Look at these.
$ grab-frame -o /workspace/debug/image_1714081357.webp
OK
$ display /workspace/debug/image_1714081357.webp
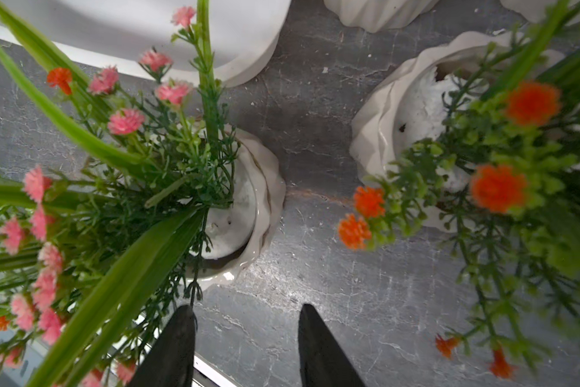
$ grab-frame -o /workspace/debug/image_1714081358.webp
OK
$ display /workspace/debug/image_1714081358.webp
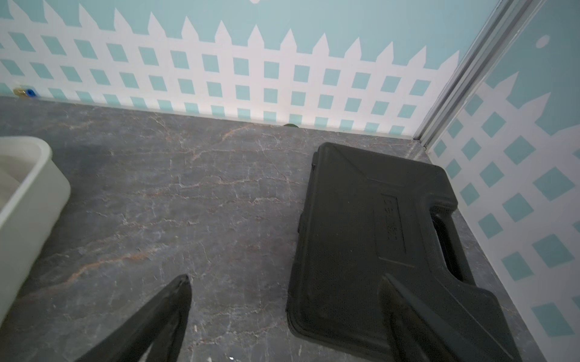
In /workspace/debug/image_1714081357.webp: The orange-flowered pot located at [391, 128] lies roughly 102 mm from the fingertips.
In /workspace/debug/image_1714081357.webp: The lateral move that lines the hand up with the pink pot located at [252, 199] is 1 mm to the right.
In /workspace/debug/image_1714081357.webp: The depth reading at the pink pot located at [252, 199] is 154 mm.
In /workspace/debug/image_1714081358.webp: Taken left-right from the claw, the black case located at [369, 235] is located 89 mm to the right.
